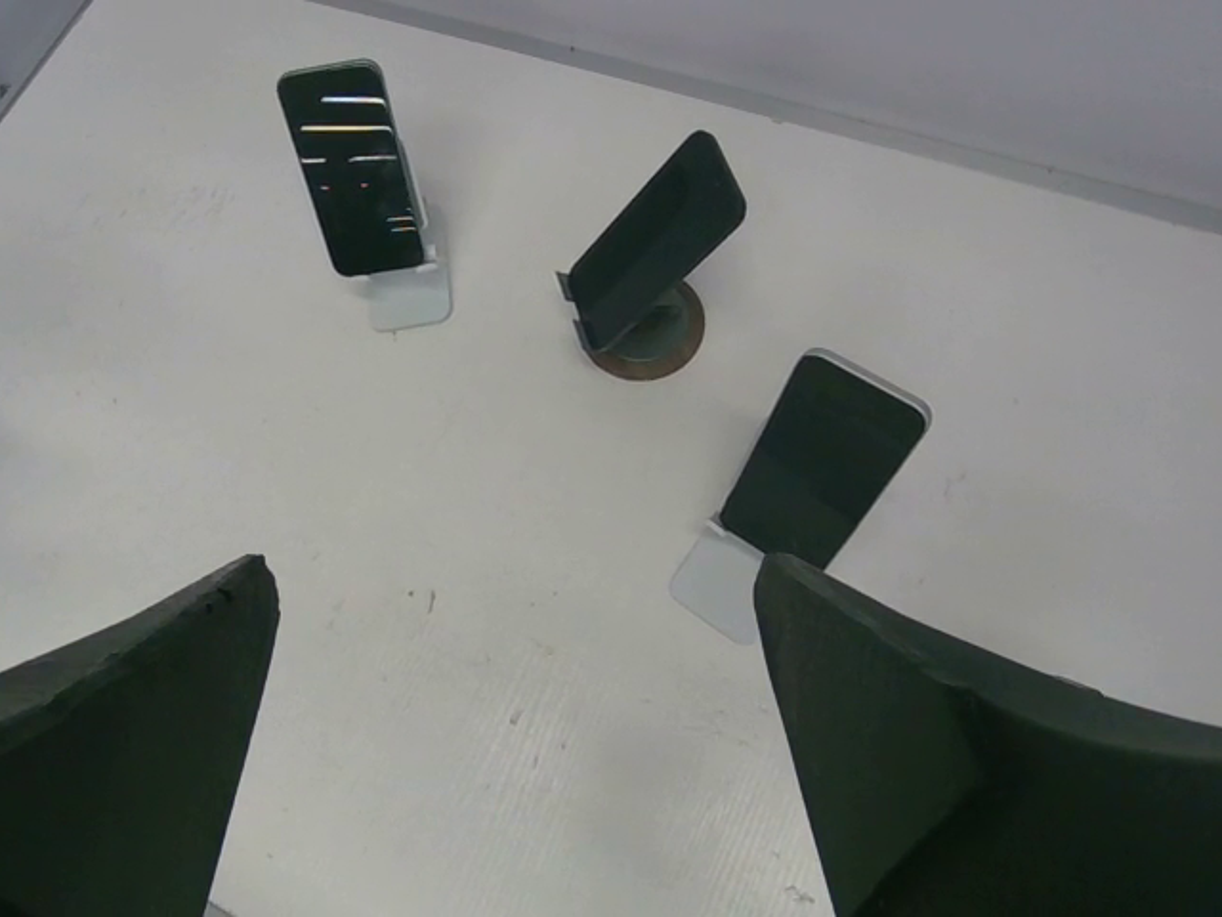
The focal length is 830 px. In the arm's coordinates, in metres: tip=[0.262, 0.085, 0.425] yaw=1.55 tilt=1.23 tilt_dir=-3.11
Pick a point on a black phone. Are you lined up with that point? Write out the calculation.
Black phone: at (848, 425)
Where the gripper would land if it went straight down: (610, 708)
Error right in the picture ≈ 0.130 m
Error up in the picture ≈ 0.128 m
Picture right, in the arm's axes = (cos(yaw), sin(yaw)) = (cos(1.55), sin(1.55)) = (0.021, 1.000)
Picture up, in the arm's axes = (-sin(yaw), cos(yaw)) = (-1.000, 0.021)
Move = error right · picture right + error up · picture up = 0.130 · (0.021, 1.000) + 0.128 · (-1.000, 0.021) = (-0.125, 0.133) m
Goal = tip + move = (0.262, 0.085) + (-0.125, 0.133) = (0.137, 0.218) m
Length of the move = √((-0.125)² + 0.133²) = 0.183 m
Lined up (within 0.02 m)? 0.183 ≥ 0.02, so no
